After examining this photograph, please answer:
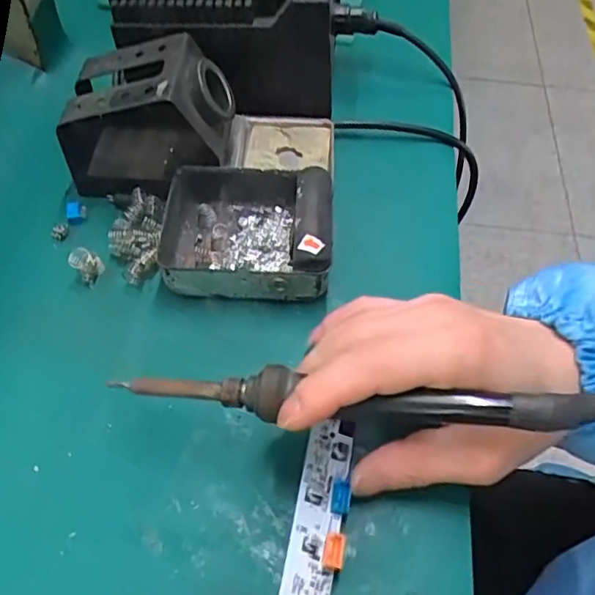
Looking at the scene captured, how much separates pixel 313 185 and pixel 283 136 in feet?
0.257

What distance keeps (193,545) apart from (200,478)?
28mm

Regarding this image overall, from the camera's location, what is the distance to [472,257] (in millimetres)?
1317

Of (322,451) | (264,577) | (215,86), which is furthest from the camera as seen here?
(215,86)

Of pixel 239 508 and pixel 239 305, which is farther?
pixel 239 305

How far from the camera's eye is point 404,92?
46.1 cm

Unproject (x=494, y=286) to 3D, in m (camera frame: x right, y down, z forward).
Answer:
(0.428, -0.023, 1.262)

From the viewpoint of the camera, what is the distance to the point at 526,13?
1.794m

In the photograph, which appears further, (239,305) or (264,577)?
(239,305)

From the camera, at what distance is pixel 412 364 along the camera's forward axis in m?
0.222

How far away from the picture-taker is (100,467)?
0.265 metres

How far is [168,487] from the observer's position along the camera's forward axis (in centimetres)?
26.1

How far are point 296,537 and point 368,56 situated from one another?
1.170 feet

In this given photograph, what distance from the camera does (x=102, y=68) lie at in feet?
1.148

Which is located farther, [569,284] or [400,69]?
[400,69]

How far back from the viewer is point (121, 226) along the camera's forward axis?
337 mm

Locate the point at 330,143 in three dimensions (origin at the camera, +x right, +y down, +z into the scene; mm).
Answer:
(21, -101, 381)

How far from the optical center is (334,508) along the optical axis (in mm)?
250

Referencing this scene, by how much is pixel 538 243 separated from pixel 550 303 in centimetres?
115.6

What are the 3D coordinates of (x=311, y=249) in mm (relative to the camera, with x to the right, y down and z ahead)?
(7, -25, 299)

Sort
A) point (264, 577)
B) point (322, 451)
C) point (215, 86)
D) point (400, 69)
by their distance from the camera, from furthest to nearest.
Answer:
point (400, 69), point (215, 86), point (322, 451), point (264, 577)

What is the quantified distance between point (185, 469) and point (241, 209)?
164 millimetres

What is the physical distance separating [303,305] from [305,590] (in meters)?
0.145
